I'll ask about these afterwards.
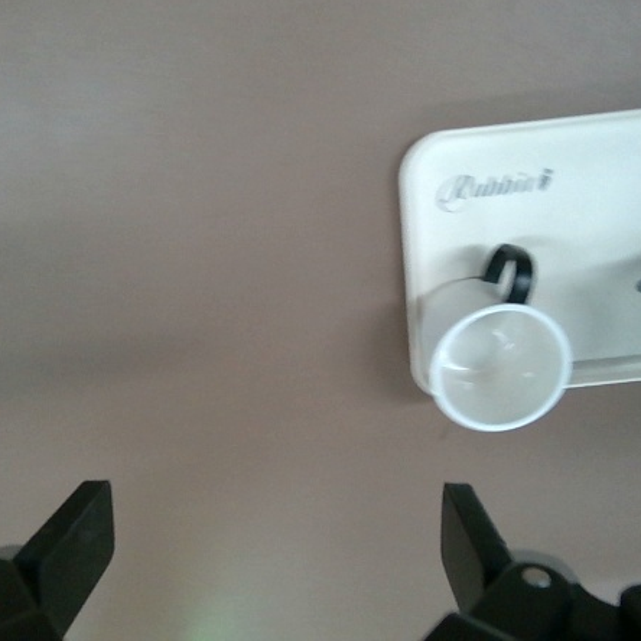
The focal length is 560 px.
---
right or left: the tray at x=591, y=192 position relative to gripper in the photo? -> right
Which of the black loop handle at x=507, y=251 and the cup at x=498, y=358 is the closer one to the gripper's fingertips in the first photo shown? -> the black loop handle
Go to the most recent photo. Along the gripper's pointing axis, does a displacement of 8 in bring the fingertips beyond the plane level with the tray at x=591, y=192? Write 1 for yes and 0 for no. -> 0
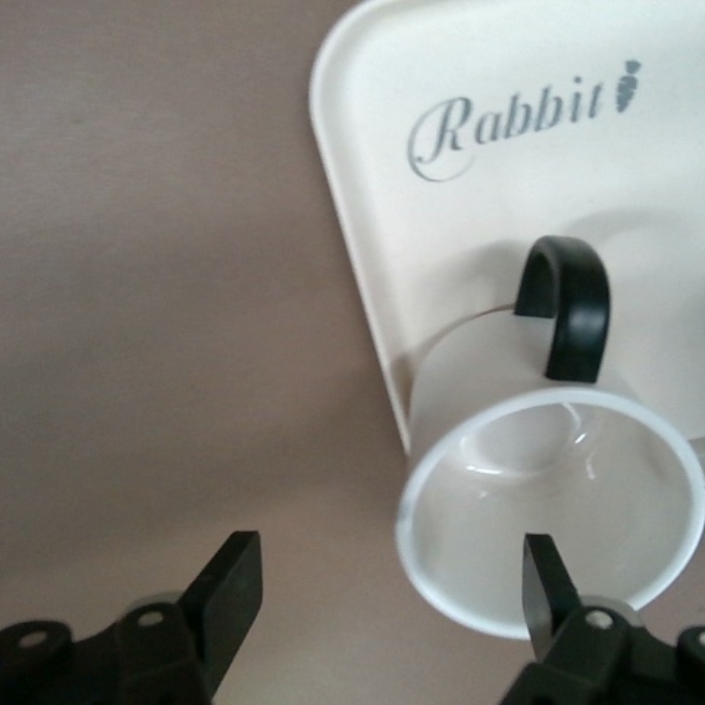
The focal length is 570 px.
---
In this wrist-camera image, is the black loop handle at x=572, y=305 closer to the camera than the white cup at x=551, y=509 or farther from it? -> closer
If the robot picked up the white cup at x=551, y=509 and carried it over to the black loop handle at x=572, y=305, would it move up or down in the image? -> up
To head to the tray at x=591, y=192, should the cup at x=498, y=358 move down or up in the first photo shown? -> up
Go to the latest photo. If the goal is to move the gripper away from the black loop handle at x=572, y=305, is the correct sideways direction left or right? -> left
